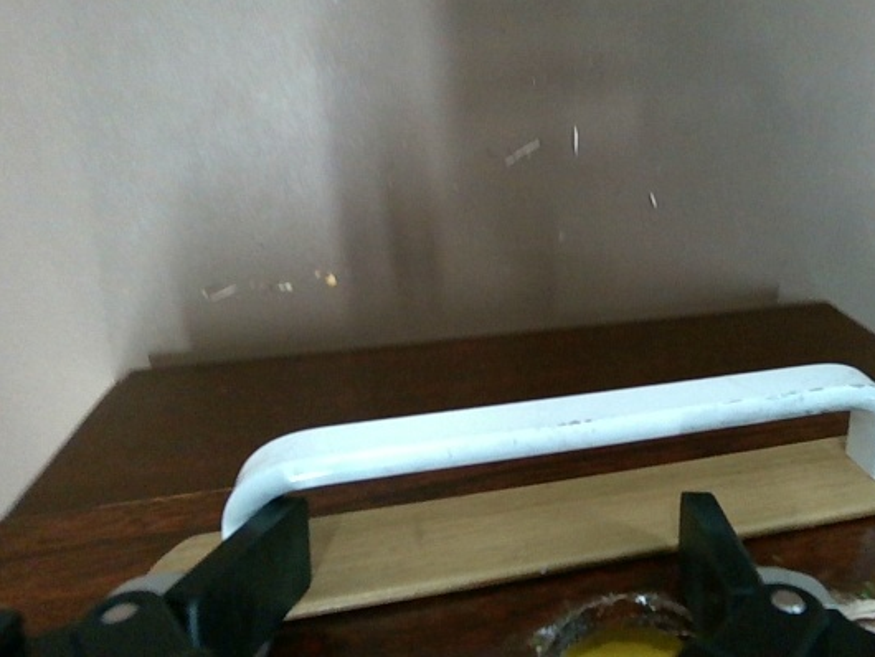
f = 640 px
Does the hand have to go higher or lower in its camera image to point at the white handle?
up

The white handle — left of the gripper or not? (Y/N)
Y

